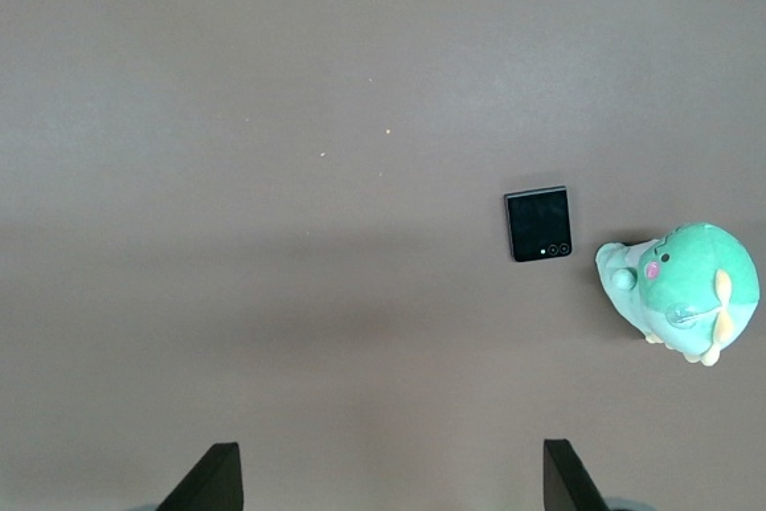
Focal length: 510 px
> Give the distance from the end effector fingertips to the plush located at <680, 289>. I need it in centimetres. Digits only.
37.8
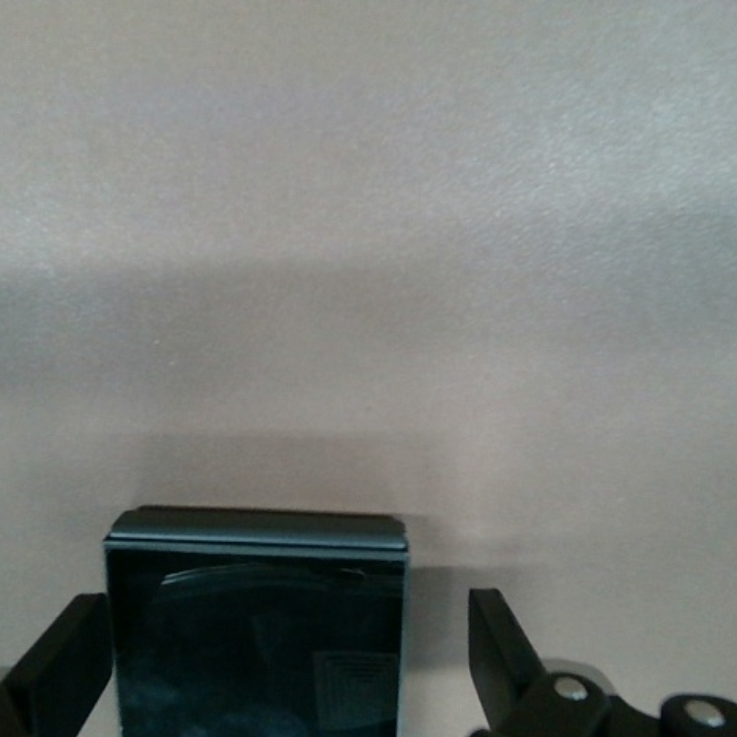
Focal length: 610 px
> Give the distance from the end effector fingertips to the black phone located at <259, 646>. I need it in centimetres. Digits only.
1.9
